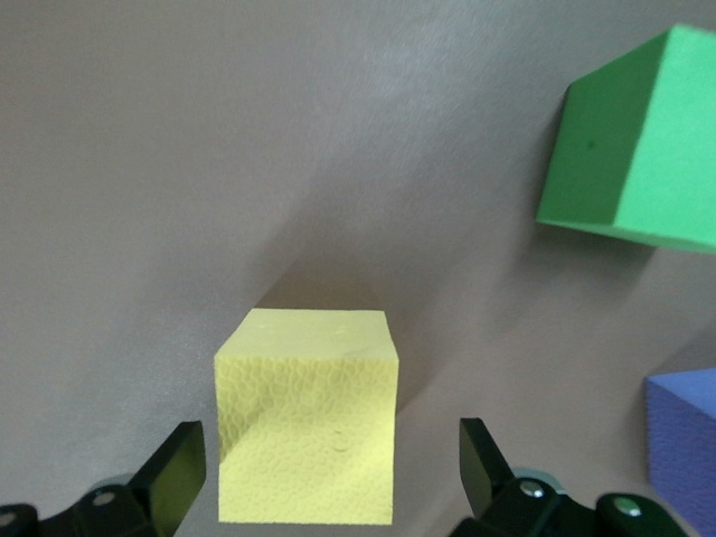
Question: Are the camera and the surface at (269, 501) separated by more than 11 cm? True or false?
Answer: true

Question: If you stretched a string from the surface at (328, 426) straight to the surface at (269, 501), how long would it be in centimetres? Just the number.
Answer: 3.4

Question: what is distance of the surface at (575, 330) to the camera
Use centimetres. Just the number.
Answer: 20.3

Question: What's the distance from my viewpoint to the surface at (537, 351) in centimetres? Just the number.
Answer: 20.4

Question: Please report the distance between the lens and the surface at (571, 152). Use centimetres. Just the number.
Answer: 17.1

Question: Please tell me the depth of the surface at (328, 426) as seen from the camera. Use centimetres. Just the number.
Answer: 14.1

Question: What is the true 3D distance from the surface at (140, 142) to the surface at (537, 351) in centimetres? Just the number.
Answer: 20.3

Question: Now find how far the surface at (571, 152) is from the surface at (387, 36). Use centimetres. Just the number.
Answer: 8.9

